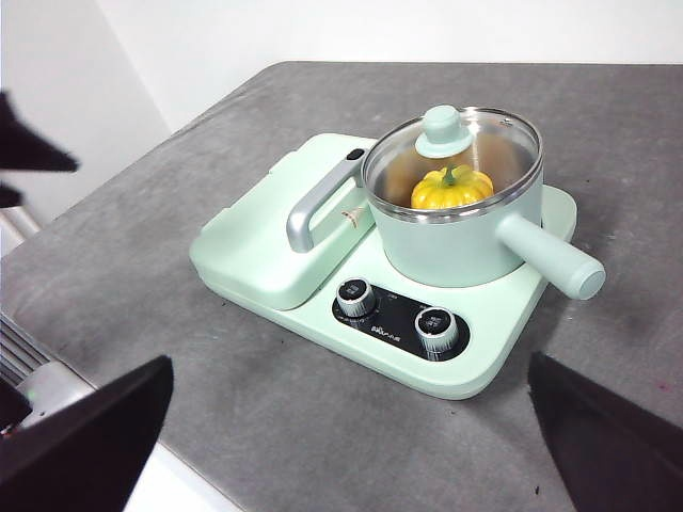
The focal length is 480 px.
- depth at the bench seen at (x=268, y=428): 0.444 metres
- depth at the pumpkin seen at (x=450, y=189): 0.450 metres
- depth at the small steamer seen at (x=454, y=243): 0.392 metres
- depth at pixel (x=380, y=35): 0.930 metres
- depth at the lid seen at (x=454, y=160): 0.449 metres
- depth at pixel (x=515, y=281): 0.417 metres
